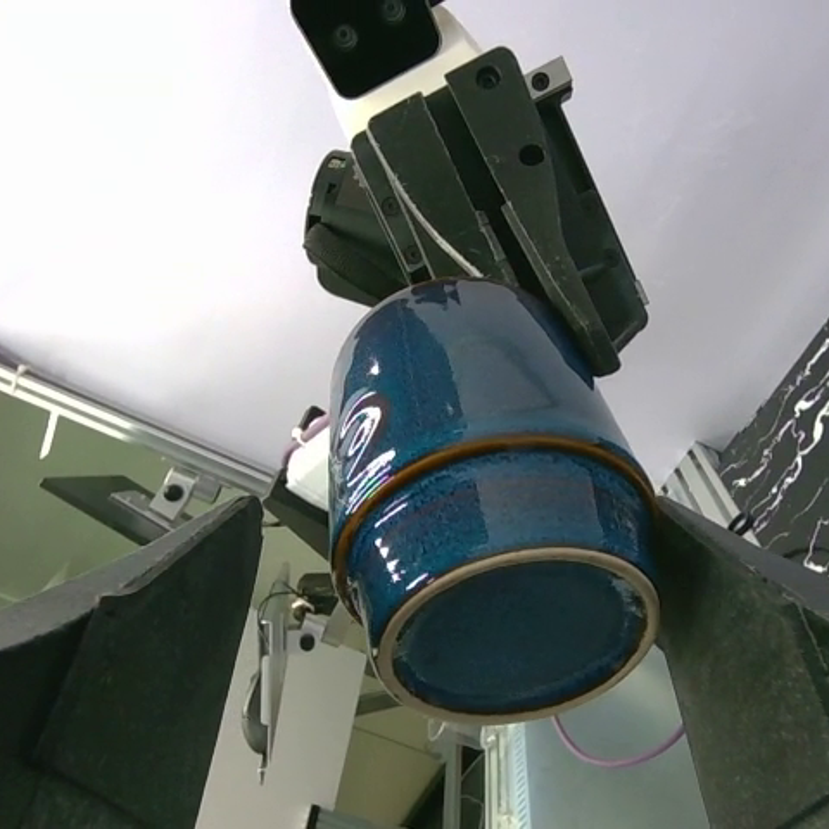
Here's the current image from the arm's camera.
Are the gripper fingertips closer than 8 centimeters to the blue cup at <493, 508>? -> Yes
